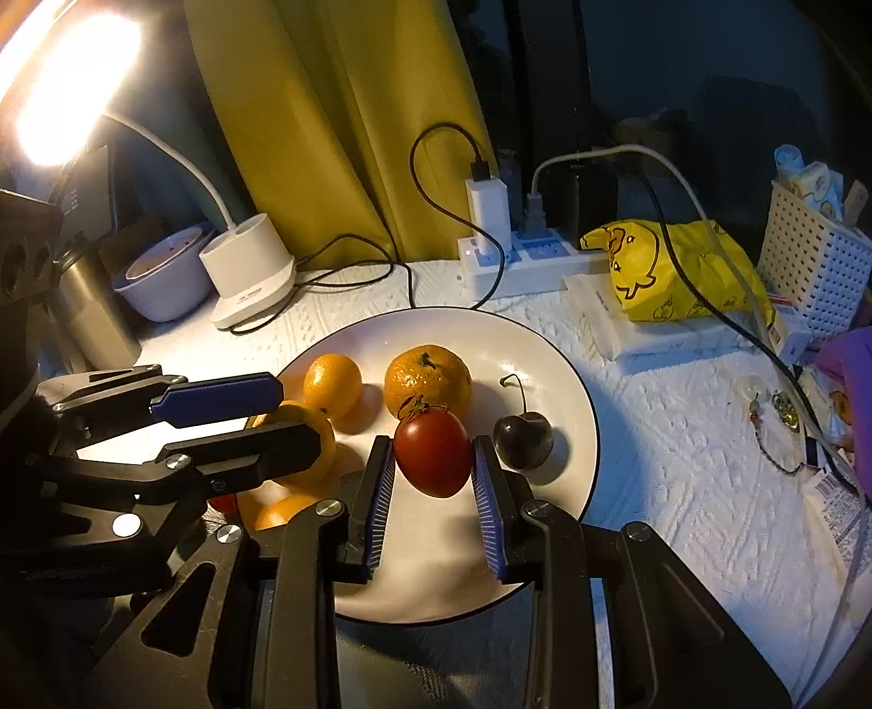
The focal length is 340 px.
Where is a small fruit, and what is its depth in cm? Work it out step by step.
Location: (334, 382)
Endpoints: (308, 368), (358, 400)
Span in pixels = √((358 − 308)² + (400 − 368)²) = 59 px
Actual span ≈ 3.3 cm
Depth = focal length × actual span ÷ span in pixels = 340 × 3.3 ÷ 59 = 19.0 cm
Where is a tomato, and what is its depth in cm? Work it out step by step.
Location: (431, 442)
Endpoints: (400, 420), (467, 480)
Span in pixels = √((467 − 400)² + (480 − 420)²) = 90 px
Actual span ≈ 3.1 cm
Depth = focal length × actual span ÷ span in pixels = 340 × 3.1 ÷ 90 = 11.7 cm
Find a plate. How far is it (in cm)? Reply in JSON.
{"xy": [434, 574], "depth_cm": 11.6}
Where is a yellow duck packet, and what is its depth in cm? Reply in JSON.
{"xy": [649, 289], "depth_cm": 16.9}
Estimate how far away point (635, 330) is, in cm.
18.1
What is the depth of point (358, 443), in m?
0.173
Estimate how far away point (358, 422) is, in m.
0.183
